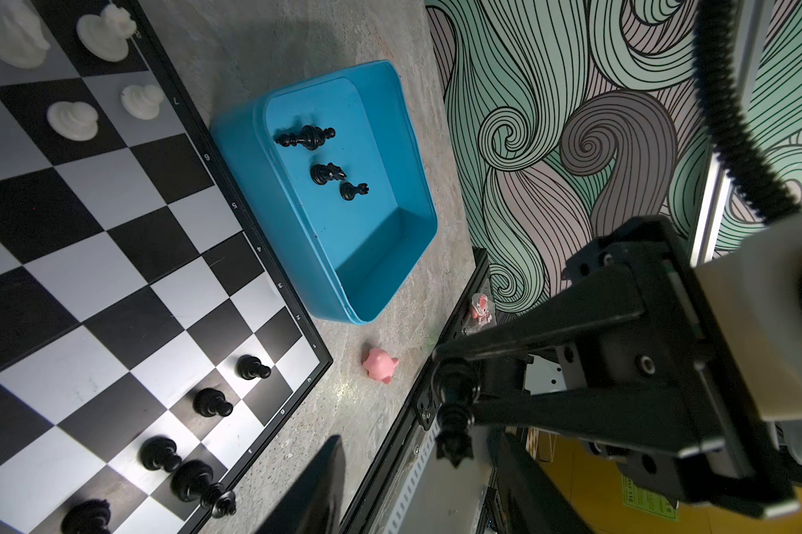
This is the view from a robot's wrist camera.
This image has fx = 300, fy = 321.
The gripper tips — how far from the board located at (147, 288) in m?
Close to 0.180m.
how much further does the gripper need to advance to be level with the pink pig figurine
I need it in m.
Still 0.210m.
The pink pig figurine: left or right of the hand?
Easy: left.
